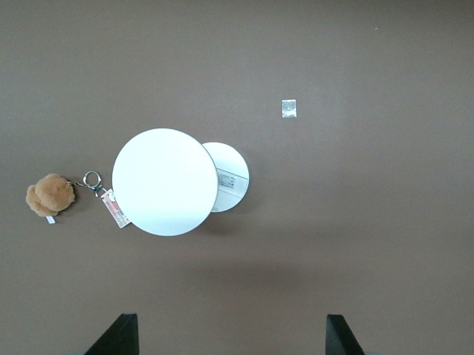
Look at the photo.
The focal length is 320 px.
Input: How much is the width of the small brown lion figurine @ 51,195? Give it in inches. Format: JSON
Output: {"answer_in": 3.0}
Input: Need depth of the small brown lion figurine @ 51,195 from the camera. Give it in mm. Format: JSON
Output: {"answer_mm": 534}
